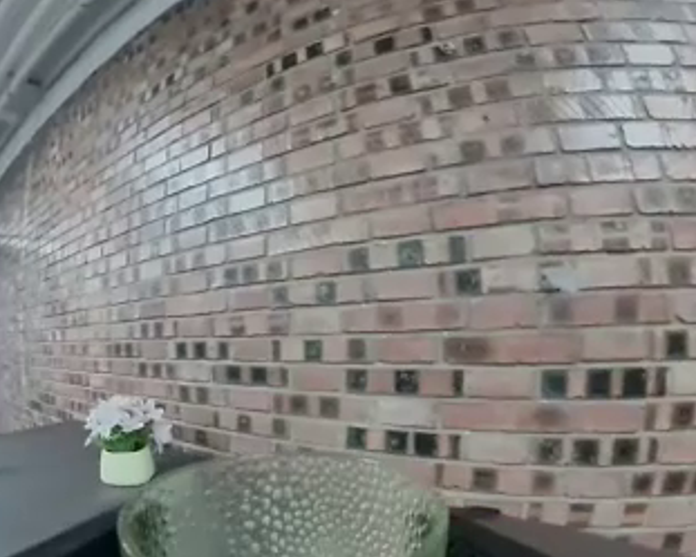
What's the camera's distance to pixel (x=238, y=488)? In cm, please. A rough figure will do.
8
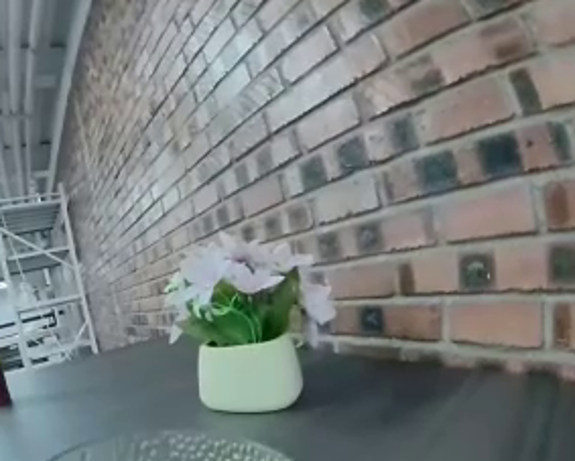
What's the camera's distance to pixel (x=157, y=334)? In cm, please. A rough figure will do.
107
